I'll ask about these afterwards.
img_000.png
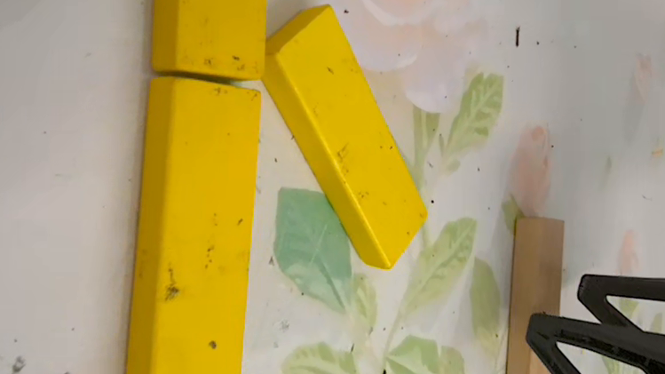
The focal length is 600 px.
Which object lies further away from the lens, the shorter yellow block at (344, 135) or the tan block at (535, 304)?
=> tan block
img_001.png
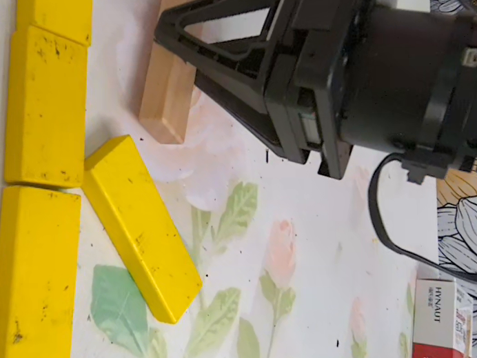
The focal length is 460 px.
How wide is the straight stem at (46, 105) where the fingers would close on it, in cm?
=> 3.1
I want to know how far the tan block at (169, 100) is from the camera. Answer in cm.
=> 23.6
